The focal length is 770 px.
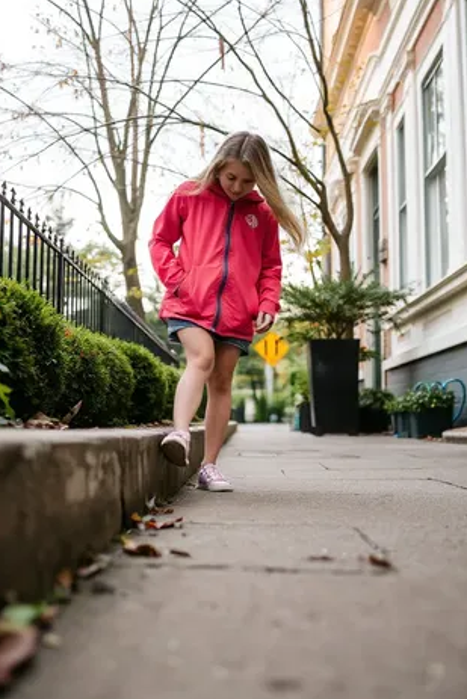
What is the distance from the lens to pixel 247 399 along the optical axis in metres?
55.5

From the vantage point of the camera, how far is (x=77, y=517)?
1833 millimetres

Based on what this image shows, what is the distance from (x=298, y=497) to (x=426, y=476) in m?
1.22

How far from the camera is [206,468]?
13.2ft

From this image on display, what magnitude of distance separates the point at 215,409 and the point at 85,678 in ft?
9.37

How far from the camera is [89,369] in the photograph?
421 cm

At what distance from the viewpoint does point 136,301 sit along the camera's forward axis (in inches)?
524

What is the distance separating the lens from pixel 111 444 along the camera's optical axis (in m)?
2.21

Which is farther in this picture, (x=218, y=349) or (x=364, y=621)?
(x=218, y=349)

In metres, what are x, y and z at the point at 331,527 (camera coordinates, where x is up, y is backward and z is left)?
(-0.59, -2.57, -0.32)

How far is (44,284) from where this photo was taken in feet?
16.2

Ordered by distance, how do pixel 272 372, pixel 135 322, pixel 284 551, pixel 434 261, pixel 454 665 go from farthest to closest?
pixel 272 372 > pixel 434 261 > pixel 135 322 > pixel 284 551 > pixel 454 665

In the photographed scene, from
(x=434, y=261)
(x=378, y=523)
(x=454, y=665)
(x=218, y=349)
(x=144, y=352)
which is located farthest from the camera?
(x=434, y=261)

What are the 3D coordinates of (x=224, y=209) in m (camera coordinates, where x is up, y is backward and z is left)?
(0.70, -3.84, 0.05)

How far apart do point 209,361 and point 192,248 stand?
59cm

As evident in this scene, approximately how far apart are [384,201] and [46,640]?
43.8 feet

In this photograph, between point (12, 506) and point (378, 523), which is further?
point (378, 523)

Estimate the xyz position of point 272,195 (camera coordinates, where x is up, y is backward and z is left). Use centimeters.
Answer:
(78, -387, -20)

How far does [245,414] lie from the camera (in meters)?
53.5

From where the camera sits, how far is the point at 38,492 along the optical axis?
1.55 m

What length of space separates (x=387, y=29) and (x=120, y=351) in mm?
10179

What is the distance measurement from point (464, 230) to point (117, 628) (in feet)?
26.0

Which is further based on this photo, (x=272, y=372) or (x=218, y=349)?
(x=272, y=372)
